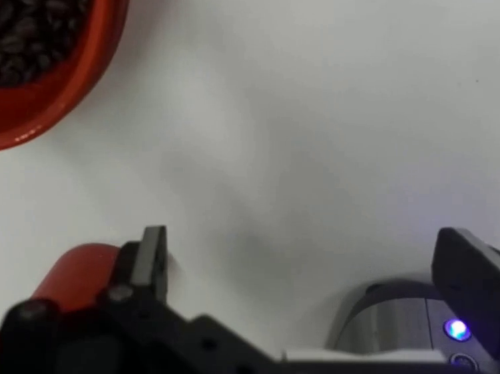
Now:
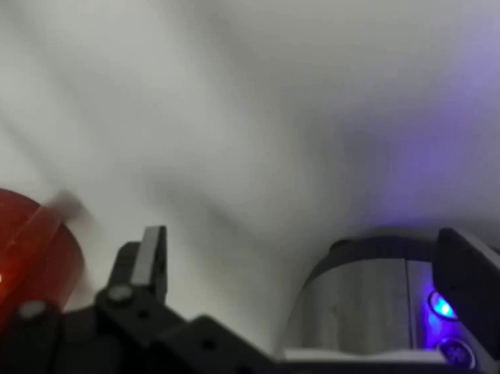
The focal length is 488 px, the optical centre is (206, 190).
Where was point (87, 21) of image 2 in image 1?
[191, 128]
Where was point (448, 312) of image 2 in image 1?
[461, 334]
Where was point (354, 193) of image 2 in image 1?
[382, 248]
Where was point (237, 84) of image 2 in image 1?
[298, 171]
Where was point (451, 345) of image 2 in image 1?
[459, 358]
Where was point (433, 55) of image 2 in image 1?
[437, 156]
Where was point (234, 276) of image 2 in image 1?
[285, 313]
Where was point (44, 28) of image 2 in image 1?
[158, 131]
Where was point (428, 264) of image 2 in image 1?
[440, 301]
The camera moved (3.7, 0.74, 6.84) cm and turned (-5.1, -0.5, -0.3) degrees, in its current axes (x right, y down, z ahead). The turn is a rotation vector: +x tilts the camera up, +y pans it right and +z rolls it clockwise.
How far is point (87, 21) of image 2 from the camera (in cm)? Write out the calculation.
In image 1: (191, 128)
Lens distortion: small
With the camera's turn undone = (191, 128) rotated by (5.1, 0.5, 0.3) degrees = (196, 83)
Parallax in x = 196 − 87 = 109 px
Pixels from centre = 196 − 206 = -10 px
Depth = (focal length × move right − pixels from centre × move ahead) / parallax = (488 × 3.7 − (-10) × 6.84) / 109 = (1805.6 − (-68.4)) / 109 = 1874 / 109 = 17.2 cm
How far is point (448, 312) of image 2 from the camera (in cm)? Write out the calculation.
In image 1: (461, 334)
Lens distortion: small
With the camera's turn undone = (461, 334) rotated by (5.1, 0.5, 0.3) degrees = (460, 290)
Parallax in y = 290 − 312 = -22 px
Pixels from centre = 290 − 190 = 100 px
Depth = (focal length × move down − pixels from centre × move ahead) / parallax = (488 × 0.74 − 100 × 6.84) / (-22) = (361.12 − 684) / (-22) = -322.88 / (-22) = 14.7 cm
